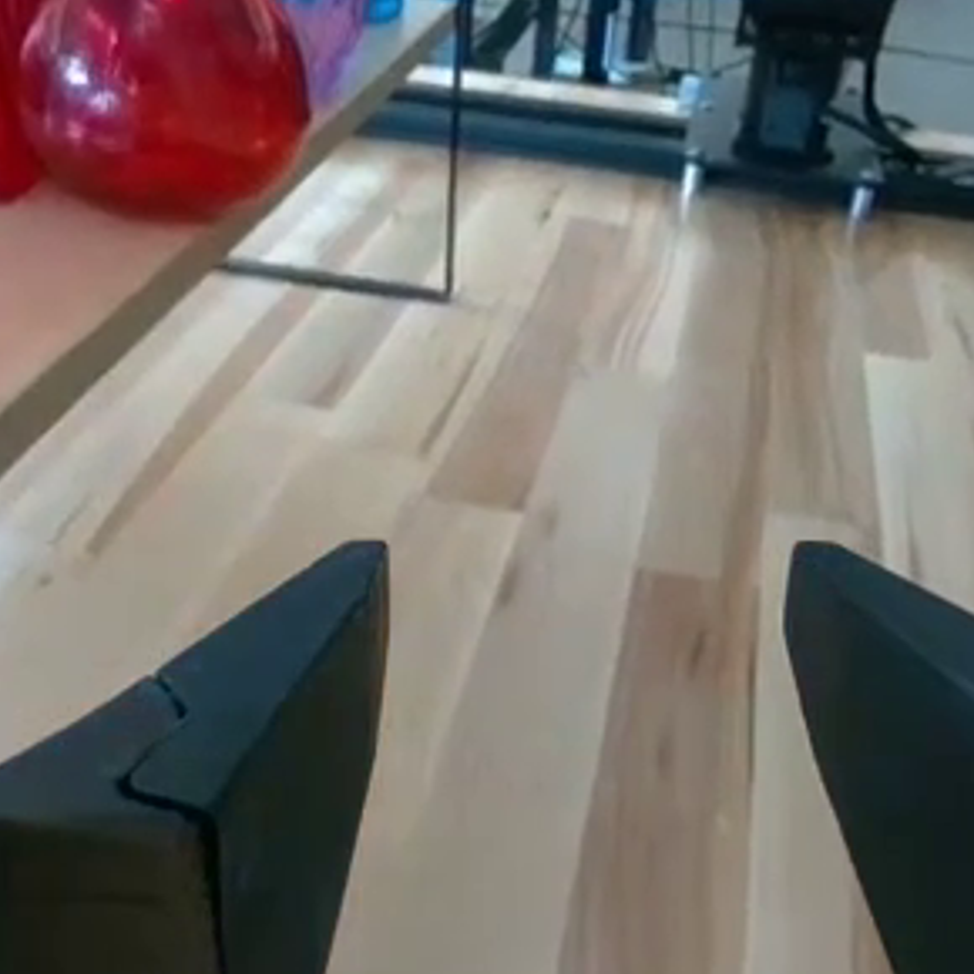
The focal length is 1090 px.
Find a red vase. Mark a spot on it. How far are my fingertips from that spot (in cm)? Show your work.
Where the fingertips would meet: at (604, 592), depth ≈ 11.0 cm
Red vase: at (166, 92), depth ≈ 24.0 cm
Forward = object depth − fingertip depth = 24.0 − 11.0 = 13.0 cm
Right of the fingertips ≈ -8.5 cm
Down from the fingertips ≈ -8.8 cm
Total distance = √(forward² + right² + down²) = √(13.0² + (-8.5)² + (-8.8)²) = 17.9 cm
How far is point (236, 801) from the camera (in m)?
0.062
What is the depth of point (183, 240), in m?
0.248
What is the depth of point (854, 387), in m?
0.499
